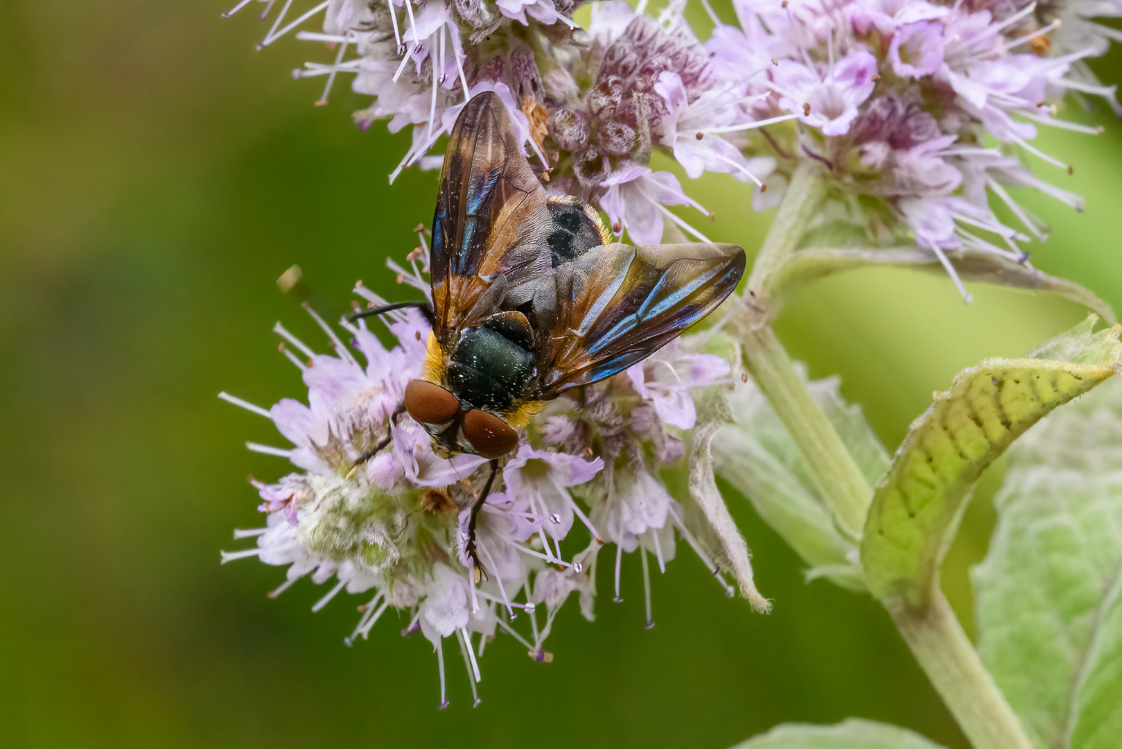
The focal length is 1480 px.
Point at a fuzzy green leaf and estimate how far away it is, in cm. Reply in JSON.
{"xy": [789, 476], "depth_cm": 4.9}
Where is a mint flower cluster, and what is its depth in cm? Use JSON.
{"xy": [436, 495], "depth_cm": 4.1}
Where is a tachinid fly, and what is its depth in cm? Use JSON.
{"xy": [534, 295], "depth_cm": 4.1}
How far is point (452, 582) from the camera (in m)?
0.041
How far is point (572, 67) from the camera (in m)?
0.042
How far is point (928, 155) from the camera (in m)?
0.044
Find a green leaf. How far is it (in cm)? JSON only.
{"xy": [929, 264], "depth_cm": 4.4}
